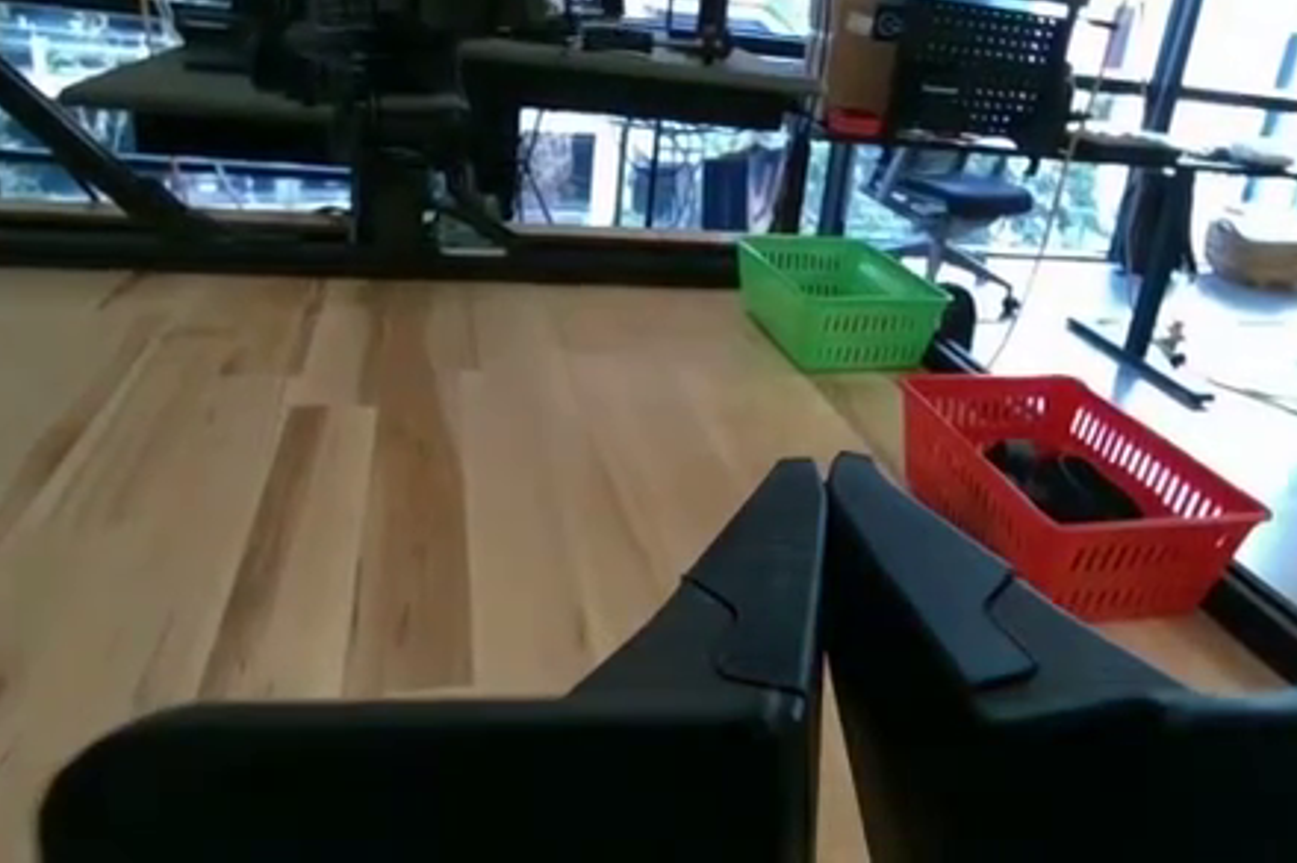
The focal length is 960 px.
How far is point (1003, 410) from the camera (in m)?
0.520
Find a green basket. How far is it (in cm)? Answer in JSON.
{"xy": [850, 313], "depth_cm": 62.7}
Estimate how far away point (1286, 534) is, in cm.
227.6
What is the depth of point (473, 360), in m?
0.592
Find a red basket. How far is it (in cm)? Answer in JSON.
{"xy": [1118, 569], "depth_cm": 39.4}
